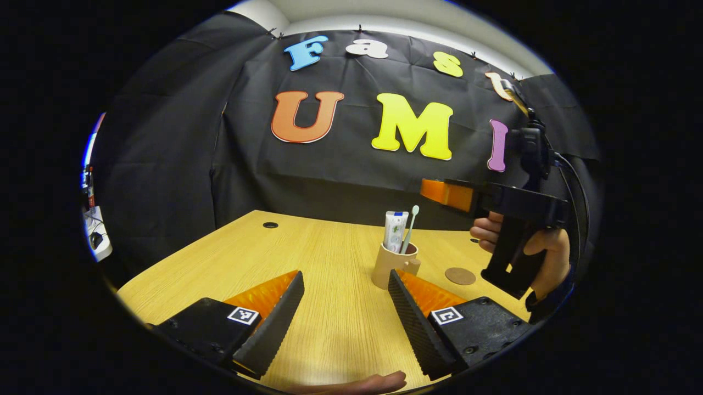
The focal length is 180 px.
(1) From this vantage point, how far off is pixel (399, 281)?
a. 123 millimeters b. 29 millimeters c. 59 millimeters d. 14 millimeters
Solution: a
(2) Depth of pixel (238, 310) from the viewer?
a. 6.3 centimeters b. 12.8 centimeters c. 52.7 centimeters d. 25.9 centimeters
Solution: a
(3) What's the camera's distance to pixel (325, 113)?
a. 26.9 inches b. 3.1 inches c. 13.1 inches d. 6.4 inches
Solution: a
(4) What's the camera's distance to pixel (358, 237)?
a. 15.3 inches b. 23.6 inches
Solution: b
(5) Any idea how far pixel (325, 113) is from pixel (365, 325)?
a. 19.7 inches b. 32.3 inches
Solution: b
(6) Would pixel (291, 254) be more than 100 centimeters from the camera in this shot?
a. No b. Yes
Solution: a
